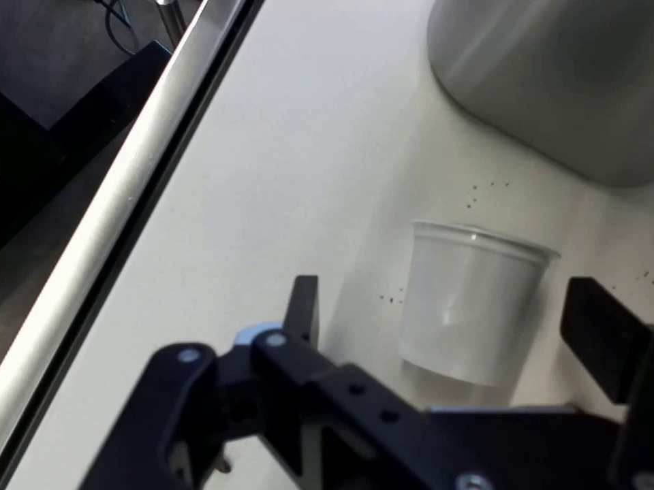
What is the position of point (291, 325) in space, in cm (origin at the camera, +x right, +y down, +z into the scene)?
(-0.9, 2.1, 12.9)

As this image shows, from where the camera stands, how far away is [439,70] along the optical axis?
18.7 centimetres

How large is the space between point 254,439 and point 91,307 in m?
0.075

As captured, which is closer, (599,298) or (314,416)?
(314,416)

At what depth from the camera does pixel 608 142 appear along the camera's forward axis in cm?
16.6

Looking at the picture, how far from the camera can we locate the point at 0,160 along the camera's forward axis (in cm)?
78.2

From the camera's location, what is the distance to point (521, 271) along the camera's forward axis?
15.5 cm

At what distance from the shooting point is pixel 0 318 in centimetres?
100.2

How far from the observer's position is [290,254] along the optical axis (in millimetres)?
186

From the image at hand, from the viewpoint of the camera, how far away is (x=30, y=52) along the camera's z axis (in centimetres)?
104.6

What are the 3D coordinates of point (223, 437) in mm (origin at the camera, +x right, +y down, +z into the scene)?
(-24, 44, 116)

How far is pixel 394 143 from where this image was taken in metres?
0.195

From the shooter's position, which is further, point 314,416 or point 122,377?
point 122,377

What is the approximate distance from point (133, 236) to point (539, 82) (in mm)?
149

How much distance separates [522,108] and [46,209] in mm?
1070

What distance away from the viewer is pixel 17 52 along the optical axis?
1043 millimetres

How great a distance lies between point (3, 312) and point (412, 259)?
106.7 cm

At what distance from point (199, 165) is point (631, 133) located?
0.149m

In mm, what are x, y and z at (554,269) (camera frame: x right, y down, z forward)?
(89, 9, 192)

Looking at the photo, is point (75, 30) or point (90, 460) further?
point (75, 30)

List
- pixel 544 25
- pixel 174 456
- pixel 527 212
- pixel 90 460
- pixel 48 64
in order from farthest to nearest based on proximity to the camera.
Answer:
pixel 48 64 → pixel 527 212 → pixel 90 460 → pixel 544 25 → pixel 174 456

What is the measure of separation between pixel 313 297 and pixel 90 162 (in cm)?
104.7

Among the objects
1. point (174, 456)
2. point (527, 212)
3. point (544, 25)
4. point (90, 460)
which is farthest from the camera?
point (527, 212)
